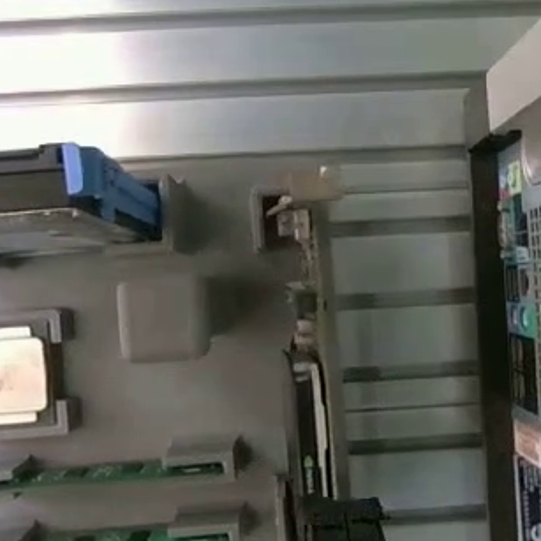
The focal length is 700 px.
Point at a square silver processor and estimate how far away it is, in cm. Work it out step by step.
Position in the image: (4, 376)
Opposite edges: (2, 328), (7, 423)
Span in the image = √((7 - 2)² + (423 - 328)²) = 95 px
Actual span ≈ 4.9 cm
Distance from the camera = focal length × actual span / span in the image = 700 × 4.9 / 95 = 36.1 cm
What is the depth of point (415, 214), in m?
0.384
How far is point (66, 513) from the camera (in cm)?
36.5
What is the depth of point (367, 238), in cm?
38.3
